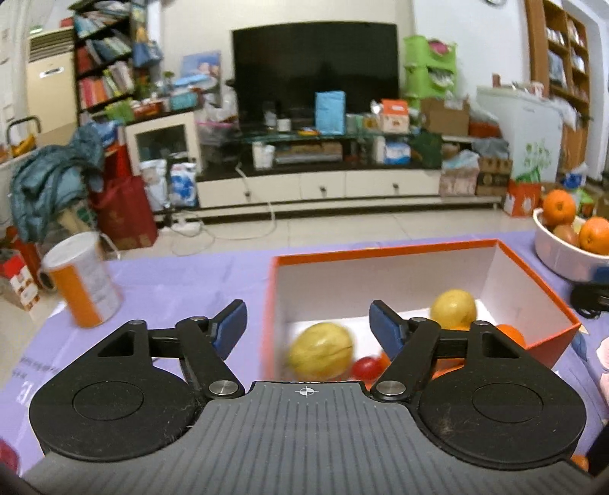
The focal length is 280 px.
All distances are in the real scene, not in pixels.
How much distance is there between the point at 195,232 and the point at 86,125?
101.4cm

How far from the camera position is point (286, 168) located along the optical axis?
4.918ft

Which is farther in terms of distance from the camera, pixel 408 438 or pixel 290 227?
pixel 290 227

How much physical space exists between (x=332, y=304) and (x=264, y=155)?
4.248 feet

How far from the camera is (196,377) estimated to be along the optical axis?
2.53 inches

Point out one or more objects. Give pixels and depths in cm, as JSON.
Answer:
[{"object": "orange can", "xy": [84, 282], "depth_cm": 31.1}, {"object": "yellow fruit", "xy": [320, 350], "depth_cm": 25.0}, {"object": "red tomato", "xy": [365, 368], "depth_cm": 25.9}, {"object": "orange box", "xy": [381, 253], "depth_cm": 31.1}]

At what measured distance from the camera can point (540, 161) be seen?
4.785ft

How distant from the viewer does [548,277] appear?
382 millimetres

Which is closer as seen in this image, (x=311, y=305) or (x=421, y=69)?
(x=311, y=305)

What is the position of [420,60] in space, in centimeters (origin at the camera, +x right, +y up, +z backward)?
(71.4, 116.6, -149.5)

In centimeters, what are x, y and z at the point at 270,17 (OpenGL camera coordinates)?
(-29.0, 158.9, -157.1)

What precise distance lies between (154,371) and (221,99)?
1.962 m

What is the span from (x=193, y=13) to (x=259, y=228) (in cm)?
174.1

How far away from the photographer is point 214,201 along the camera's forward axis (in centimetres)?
151.8

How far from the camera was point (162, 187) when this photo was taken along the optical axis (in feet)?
4.913

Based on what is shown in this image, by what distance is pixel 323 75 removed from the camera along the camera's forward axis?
59.74 inches

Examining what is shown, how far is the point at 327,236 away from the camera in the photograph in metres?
1.420

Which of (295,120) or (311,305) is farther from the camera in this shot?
(295,120)
